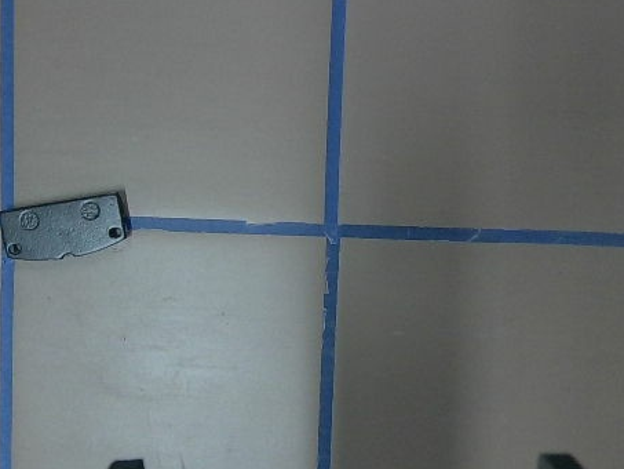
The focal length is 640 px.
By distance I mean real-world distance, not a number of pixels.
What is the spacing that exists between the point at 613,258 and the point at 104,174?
1.233 ft

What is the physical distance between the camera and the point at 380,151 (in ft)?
1.52

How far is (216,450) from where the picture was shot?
0.48 meters

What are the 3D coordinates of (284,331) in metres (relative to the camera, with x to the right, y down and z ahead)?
(-0.020, 0.072, 0.471)

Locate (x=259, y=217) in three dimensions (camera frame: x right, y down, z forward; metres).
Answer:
(-0.038, -0.013, 0.466)

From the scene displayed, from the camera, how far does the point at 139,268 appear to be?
467 mm

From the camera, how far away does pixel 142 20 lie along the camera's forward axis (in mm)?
457

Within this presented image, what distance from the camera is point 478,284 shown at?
47.1 centimetres

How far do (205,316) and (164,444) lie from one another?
103mm

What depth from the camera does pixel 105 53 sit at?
458mm

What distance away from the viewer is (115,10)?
0.46 m

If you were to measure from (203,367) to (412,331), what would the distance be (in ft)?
0.52

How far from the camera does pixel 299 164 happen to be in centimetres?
46.5

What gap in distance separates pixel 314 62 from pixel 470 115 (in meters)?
0.12

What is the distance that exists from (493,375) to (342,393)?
112 millimetres

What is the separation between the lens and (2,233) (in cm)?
45.6

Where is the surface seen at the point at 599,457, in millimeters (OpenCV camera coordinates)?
(213, 165, 479)

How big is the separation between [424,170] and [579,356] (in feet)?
0.58
